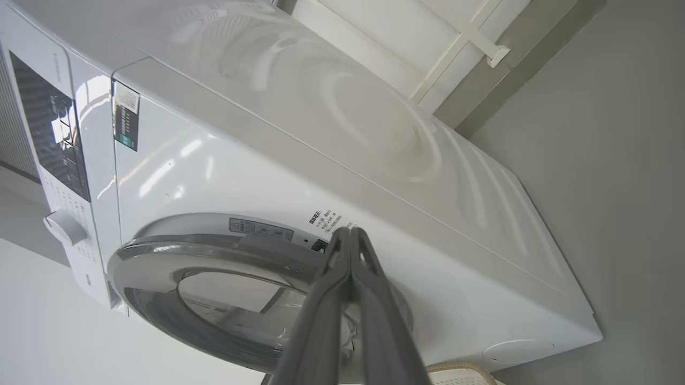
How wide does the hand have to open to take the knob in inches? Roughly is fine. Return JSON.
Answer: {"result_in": 2}
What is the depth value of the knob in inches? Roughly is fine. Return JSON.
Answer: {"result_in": 13}
